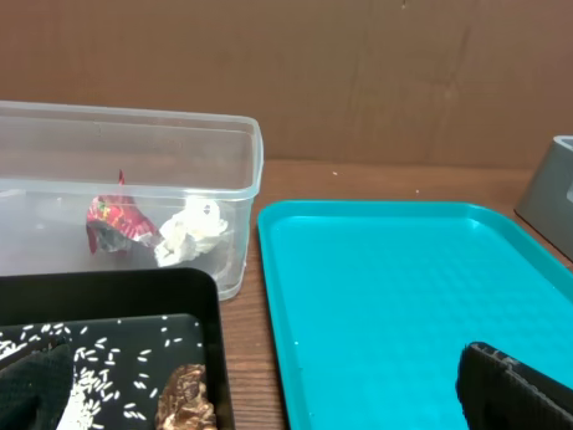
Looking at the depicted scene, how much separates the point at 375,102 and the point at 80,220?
0.448 m

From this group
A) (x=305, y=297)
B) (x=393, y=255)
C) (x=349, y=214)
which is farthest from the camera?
(x=349, y=214)

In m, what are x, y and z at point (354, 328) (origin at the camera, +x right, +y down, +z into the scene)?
(0.055, 0.092, 0.328)

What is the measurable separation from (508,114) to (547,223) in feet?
0.714

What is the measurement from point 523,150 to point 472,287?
0.388 meters

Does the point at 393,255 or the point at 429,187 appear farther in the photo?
the point at 429,187

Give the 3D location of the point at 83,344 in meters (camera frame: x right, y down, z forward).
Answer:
(-0.146, 0.093, 0.282)

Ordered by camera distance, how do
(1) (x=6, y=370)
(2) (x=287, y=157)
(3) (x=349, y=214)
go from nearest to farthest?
(1) (x=6, y=370), (3) (x=349, y=214), (2) (x=287, y=157)

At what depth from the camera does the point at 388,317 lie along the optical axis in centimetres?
34.4

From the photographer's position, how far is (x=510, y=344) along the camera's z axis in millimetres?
331

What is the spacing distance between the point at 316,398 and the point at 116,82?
1.552ft

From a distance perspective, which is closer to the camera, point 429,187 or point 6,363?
point 6,363

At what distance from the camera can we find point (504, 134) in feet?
2.134

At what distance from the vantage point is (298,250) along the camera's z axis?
1.358 feet

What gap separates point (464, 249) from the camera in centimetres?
45.0

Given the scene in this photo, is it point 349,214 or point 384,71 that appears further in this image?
point 384,71

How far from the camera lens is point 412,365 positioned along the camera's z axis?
0.302 metres

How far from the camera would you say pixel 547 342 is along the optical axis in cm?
33.9

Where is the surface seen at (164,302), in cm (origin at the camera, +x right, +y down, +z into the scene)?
(-9.5, 6.9, 31.1)

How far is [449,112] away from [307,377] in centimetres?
48.6

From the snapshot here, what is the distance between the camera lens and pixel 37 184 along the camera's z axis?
271 mm

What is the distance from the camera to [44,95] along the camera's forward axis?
20.90 inches

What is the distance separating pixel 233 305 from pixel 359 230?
18.6 centimetres
